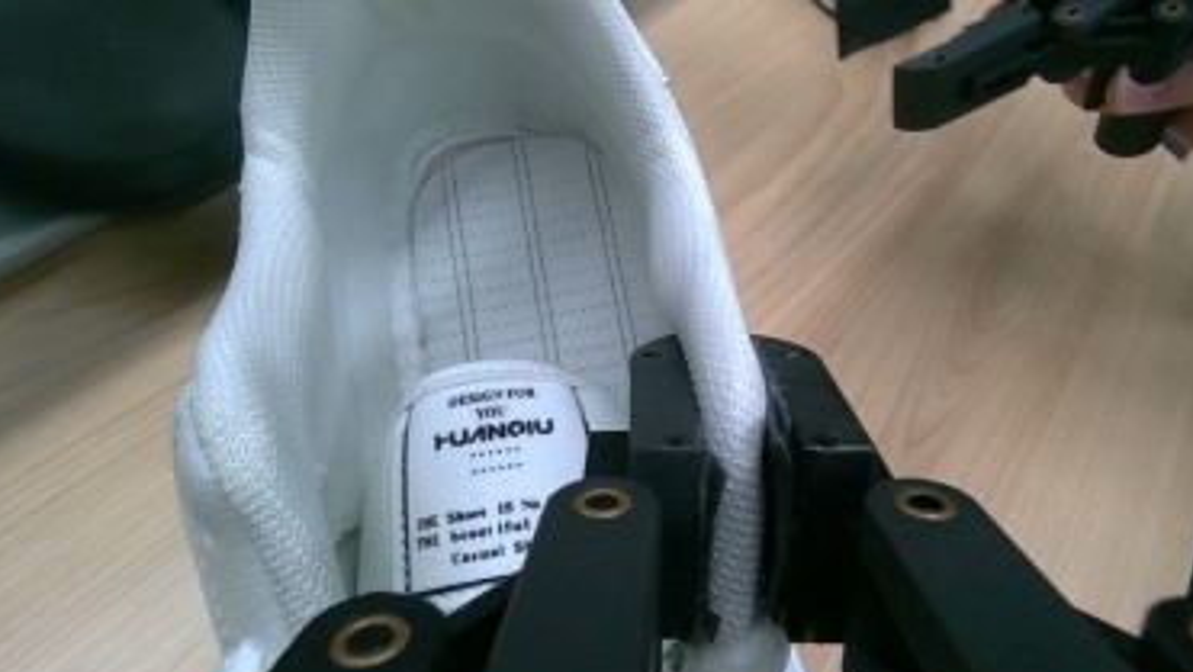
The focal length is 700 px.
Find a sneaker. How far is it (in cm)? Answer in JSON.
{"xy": [480, 233], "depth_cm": 16.9}
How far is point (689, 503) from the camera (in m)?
0.08
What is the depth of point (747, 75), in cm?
32.6
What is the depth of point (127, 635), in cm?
16.7
